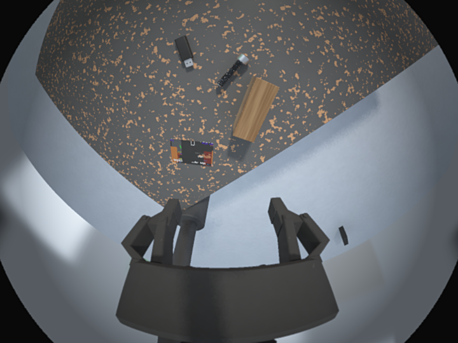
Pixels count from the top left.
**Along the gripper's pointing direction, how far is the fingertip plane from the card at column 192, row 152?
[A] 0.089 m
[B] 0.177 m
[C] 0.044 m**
B

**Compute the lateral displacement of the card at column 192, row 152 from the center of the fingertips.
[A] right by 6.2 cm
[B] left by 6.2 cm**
B

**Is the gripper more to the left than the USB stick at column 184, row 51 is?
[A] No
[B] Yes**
A

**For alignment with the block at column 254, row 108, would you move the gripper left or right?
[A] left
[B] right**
B

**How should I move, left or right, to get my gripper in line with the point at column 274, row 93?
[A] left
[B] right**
B

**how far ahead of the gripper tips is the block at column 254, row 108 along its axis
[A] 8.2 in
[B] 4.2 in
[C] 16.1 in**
B

